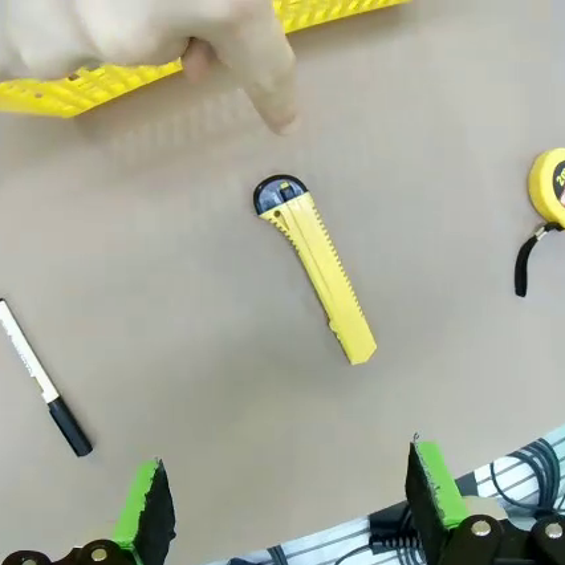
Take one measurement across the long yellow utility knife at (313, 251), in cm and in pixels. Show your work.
Real size ≈ 14.1 cm
Endpoints: (268, 178), (374, 349)
Size in pixels = √((374 − 268)² + (349 − 178)²) = 201 px
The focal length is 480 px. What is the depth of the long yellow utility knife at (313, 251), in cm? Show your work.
Depth = focal length × real size / size in pixels = 480 × 14.1 / 201 = 33.7 cm
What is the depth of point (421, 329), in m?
0.34
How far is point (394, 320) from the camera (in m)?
0.34
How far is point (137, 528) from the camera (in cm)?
10.6
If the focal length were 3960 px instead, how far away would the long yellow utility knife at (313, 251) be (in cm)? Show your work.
Depth = focal length × real size / size in pixels = 3960 × 14.1 / 201 = 277.8 cm
